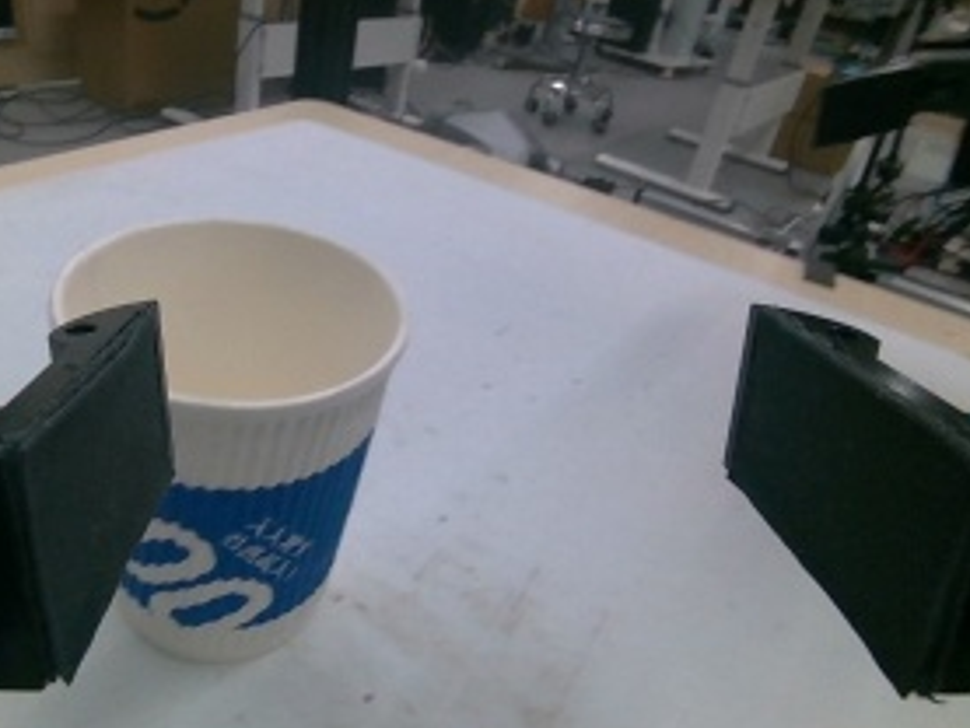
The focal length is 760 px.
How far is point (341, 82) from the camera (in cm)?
138.2
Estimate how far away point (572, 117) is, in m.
3.311
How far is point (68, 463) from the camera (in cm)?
6.9
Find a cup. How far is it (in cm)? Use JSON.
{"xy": [281, 313], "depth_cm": 20.0}
